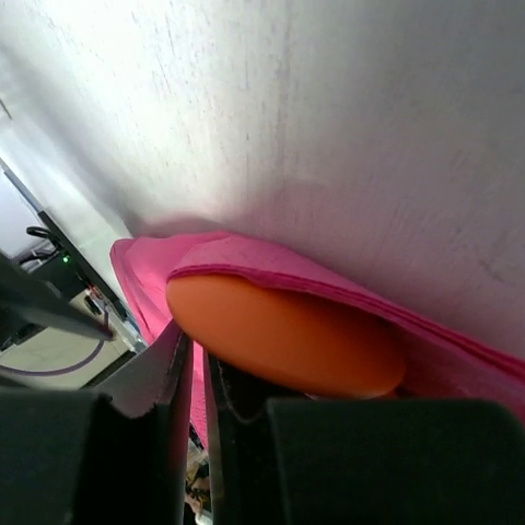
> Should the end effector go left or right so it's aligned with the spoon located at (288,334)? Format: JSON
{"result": "right"}
